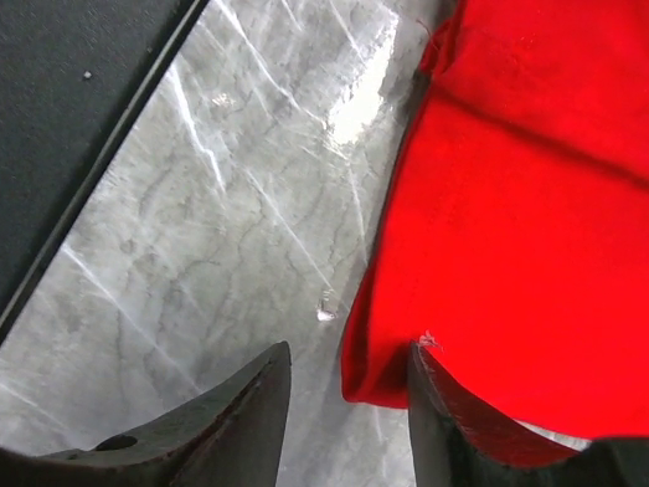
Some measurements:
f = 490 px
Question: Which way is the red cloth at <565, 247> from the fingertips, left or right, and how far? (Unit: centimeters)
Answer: That's 7.5 cm right.

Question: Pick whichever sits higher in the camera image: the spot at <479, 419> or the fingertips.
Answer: The fingertips are higher in the camera image.

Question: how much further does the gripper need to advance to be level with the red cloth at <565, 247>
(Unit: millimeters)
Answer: 40 mm along the approach axis.

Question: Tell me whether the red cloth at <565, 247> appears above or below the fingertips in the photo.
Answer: The red cloth at <565, 247> appears above the fingertips in the photo.

